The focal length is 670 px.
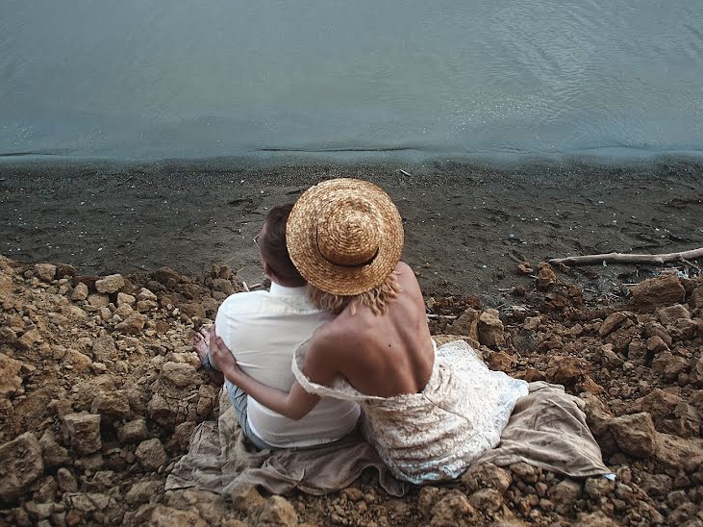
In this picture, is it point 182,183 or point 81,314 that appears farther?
point 182,183

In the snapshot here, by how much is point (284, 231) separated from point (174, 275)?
2451mm

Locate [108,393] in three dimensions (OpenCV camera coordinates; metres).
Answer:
(-1.11, 0.59, 3.09)

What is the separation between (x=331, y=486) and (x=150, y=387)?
1137mm

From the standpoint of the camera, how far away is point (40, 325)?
3.53 metres

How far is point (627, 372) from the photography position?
359 cm

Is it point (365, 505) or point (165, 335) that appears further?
point (165, 335)

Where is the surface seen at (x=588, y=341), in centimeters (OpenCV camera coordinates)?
(140, 46, 399)

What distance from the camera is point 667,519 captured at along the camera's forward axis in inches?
94.7

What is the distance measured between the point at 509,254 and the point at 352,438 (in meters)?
2.78

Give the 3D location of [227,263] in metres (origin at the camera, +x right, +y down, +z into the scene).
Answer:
(-0.91, 0.00, 4.96)

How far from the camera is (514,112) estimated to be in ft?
22.6

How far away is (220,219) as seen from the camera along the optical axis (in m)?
5.54

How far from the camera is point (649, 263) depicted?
5.00 meters

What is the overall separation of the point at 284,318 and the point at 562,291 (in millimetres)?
2816

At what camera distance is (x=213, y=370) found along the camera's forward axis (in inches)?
124

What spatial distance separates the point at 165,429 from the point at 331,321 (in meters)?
1.30

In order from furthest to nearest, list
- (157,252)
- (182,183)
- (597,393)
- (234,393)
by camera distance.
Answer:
(182,183) > (157,252) > (597,393) > (234,393)

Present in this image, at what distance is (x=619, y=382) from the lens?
3.50 meters

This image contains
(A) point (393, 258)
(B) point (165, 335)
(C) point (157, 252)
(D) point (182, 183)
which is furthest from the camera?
(D) point (182, 183)

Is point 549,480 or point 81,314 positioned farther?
point 81,314

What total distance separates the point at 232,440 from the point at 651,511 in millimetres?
1655

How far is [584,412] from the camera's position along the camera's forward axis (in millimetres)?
2896
